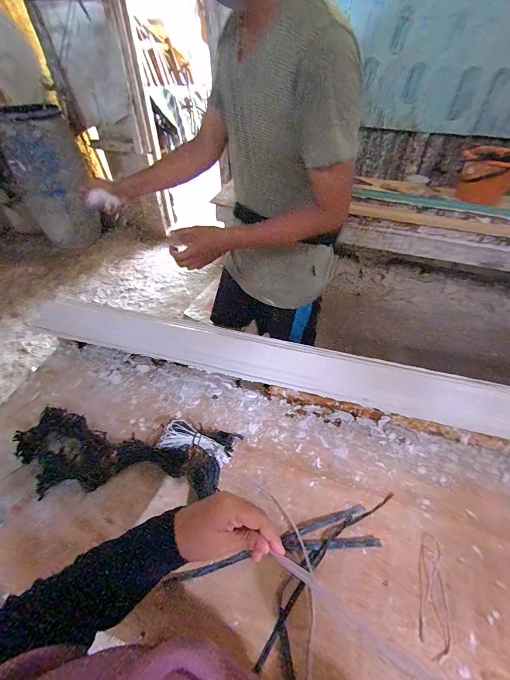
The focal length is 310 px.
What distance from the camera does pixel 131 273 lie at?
2.261 m

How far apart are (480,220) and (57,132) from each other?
2676mm

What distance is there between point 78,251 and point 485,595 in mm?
2574

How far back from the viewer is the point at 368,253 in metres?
2.037

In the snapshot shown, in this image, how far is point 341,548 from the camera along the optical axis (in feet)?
1.645

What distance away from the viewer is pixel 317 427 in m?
0.651

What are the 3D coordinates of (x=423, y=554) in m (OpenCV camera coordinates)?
(0.269, 0.343, 0.501)

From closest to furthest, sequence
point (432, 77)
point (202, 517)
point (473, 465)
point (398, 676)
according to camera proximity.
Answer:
1. point (202, 517)
2. point (398, 676)
3. point (473, 465)
4. point (432, 77)

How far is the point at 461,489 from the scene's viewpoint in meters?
0.566

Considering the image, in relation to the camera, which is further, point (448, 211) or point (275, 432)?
point (448, 211)

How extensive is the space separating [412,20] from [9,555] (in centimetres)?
228.1

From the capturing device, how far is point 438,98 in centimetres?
158.2

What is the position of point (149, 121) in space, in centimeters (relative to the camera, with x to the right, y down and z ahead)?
(-71.4, -147.1, 211.8)

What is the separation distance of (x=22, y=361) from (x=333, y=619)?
71.53 inches

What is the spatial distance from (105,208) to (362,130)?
1523 millimetres

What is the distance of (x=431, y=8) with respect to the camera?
1.364 m

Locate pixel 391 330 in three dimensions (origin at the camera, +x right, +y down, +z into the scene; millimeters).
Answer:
(958, -65, 2207)

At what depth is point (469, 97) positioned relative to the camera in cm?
155.7

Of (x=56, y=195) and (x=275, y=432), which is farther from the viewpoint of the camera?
(x=56, y=195)

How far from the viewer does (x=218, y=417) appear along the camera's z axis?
663mm

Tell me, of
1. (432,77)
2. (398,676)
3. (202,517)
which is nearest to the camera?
(202,517)

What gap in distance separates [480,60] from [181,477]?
6.995 ft

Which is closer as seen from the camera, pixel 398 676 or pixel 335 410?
pixel 398 676
